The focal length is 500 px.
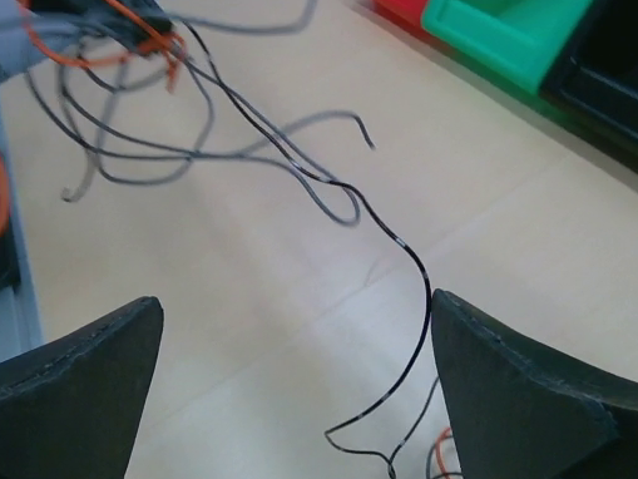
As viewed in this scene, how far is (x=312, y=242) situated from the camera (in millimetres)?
331

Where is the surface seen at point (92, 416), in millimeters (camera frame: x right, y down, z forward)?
(-47, 37, 101)

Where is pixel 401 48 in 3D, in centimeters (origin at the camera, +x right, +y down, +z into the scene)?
(7.0, -16.3, 42.2)

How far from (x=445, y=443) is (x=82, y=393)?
0.641ft

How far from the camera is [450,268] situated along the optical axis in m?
0.29

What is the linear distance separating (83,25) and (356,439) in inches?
8.62

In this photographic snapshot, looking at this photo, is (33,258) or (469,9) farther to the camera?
(33,258)

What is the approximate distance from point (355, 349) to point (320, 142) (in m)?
0.17

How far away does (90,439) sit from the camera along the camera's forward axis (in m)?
0.10

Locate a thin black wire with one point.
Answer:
(428, 300)

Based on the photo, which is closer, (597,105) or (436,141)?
(597,105)

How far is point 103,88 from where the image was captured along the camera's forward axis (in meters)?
0.51

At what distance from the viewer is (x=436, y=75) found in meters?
0.39

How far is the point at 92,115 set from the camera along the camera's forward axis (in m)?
0.49

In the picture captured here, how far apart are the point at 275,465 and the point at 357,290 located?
0.357 ft

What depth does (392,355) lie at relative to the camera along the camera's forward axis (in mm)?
275

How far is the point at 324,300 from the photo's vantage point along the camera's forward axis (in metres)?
0.30

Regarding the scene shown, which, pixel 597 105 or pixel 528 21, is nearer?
pixel 597 105
